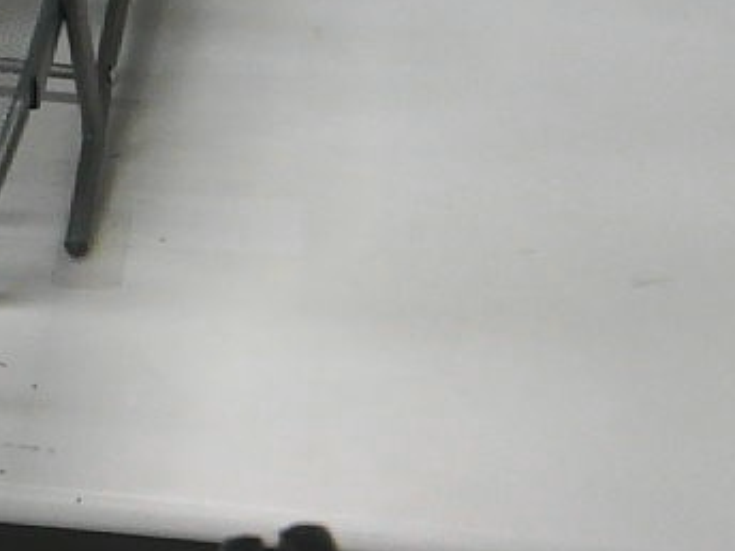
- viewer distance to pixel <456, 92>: 51 centimeters
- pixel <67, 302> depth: 43 centimeters
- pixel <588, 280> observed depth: 46 centimeters
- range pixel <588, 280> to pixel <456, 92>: 12 centimeters
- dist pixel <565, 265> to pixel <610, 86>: 11 centimeters
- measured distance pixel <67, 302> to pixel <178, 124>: 11 centimeters
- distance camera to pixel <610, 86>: 52 centimeters
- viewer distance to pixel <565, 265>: 46 centimeters
